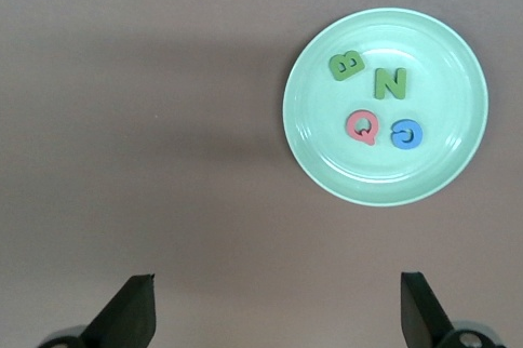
breadth of the pale mint green plate @ <426, 123>:
7.7 inches
the pale mint green plate @ <426, 123> → the green letter @ <383, 80> length:
2.5 inches
measured depth of the green letter @ <383, 80>:
16.2 inches
